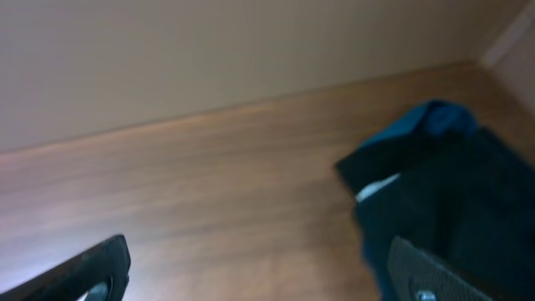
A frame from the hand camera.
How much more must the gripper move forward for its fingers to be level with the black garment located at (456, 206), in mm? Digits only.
197
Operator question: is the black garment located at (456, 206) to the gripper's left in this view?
Nope.
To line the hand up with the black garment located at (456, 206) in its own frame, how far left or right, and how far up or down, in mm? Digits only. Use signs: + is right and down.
(229, 126)
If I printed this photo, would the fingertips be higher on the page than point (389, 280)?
Yep.
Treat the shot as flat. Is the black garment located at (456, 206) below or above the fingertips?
Above.
